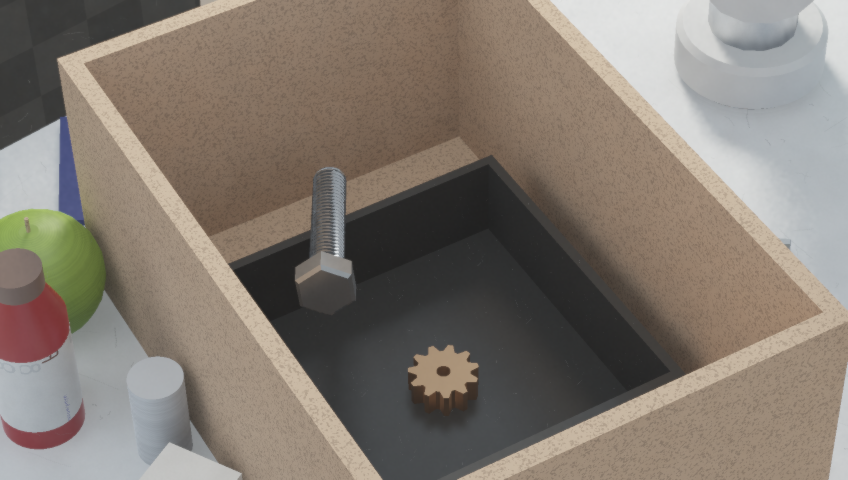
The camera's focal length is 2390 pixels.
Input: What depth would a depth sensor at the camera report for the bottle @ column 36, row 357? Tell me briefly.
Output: Looks like 1.29 meters.
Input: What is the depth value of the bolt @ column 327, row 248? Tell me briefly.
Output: 1.33 meters.
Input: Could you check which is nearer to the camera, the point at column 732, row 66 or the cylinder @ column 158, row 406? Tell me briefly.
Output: The cylinder @ column 158, row 406 is closest.
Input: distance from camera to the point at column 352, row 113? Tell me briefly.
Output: Approximately 1.45 meters.
